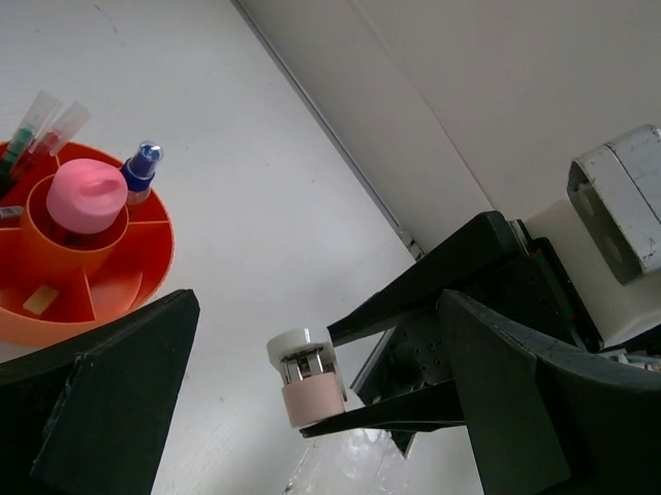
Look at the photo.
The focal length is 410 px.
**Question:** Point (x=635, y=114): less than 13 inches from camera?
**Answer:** No

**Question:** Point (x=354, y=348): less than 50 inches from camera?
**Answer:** Yes

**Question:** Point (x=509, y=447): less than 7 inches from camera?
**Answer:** Yes

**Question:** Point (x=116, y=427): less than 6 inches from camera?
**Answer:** Yes

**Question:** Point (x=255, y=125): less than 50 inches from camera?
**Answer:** Yes

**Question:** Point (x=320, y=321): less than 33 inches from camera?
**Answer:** Yes

